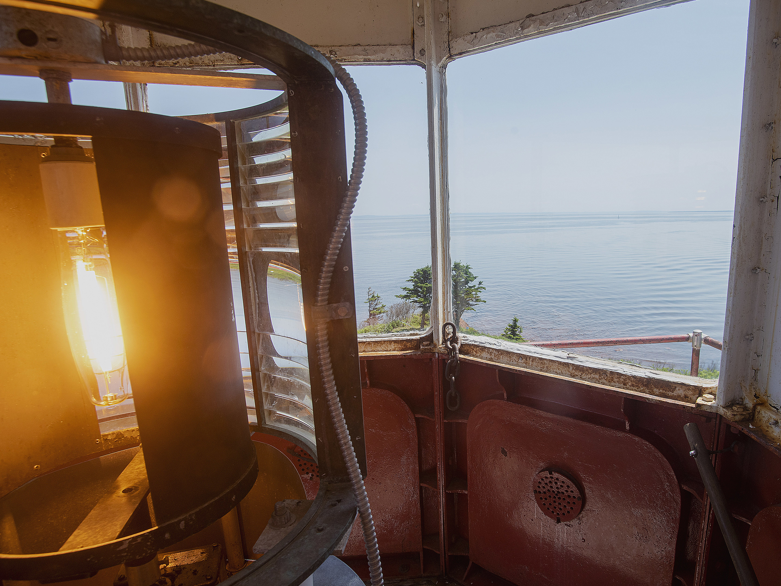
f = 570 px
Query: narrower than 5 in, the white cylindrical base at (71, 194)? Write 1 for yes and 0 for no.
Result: 1
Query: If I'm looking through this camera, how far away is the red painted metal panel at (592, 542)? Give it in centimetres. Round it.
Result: About 118 cm
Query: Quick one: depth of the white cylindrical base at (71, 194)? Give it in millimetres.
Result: About 586 mm
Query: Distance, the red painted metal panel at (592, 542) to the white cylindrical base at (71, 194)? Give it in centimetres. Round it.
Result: About 108 cm
